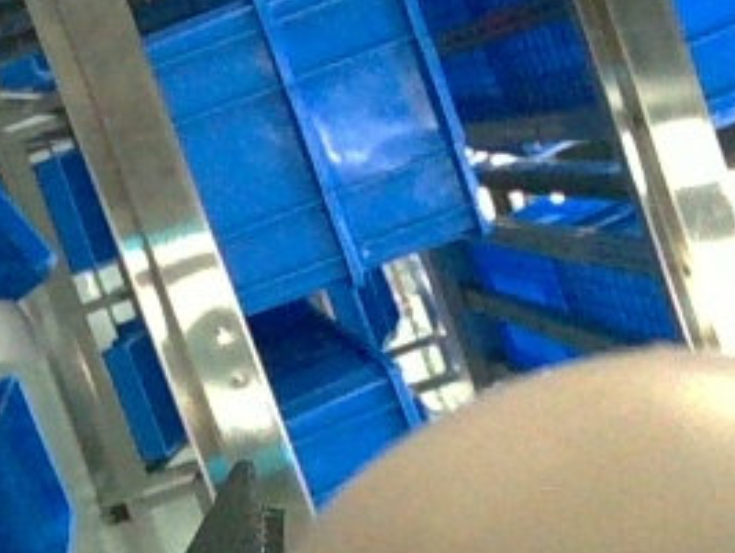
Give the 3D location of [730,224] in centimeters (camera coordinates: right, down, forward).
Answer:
(38.8, -5.8, 124.3)

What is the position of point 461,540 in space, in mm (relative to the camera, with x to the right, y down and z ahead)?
(5, 16, 68)

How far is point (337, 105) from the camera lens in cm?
123.6

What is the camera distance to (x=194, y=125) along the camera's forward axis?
1211mm

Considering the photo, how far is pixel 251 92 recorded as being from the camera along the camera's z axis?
121.8 centimetres

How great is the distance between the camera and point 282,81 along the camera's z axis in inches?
47.81

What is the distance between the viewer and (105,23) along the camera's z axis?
115.3 cm

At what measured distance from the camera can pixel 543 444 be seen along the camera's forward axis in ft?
0.234

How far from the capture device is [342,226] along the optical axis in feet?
4.071

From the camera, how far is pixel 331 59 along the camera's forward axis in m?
1.230

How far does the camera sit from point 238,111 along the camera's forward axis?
1218 millimetres

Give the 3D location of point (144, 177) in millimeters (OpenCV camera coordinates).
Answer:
(-239, -107, 1157)

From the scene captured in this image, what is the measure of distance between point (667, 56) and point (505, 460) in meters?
1.208
